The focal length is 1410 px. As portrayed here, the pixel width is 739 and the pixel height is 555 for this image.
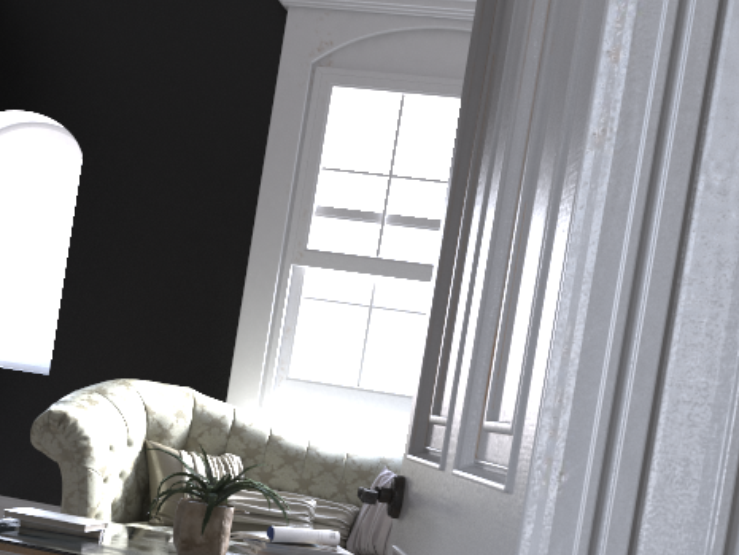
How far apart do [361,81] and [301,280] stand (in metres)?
1.13

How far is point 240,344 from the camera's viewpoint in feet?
25.8

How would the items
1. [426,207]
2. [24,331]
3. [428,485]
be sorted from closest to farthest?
[428,485], [426,207], [24,331]

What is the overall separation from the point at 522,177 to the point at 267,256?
5.90 metres

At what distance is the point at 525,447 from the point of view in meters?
1.63

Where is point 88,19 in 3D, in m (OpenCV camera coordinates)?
(-1.66, -1.51, 8.38)

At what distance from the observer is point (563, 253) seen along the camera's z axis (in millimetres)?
1620

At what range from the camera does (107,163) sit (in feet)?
27.1

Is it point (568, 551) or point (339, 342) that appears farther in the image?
point (339, 342)

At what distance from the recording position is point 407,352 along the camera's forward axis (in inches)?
308

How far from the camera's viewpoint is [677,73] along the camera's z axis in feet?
2.89

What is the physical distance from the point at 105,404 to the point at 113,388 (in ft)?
0.60

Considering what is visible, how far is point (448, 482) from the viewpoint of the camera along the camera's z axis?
2.08 meters

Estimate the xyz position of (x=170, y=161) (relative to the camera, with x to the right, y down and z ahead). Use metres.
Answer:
(-1.15, -0.67, 8.20)

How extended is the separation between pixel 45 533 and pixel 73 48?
4.40 meters

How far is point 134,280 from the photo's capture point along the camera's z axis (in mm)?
8145

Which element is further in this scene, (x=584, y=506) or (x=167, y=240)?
(x=167, y=240)

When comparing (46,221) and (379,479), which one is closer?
(379,479)

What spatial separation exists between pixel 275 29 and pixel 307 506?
2.88 m

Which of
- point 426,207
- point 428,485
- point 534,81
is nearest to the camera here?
point 534,81

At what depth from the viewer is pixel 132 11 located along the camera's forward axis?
834 cm

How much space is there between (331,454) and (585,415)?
6436 mm

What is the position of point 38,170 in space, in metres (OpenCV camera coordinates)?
(-2.05, -0.67, 8.68)
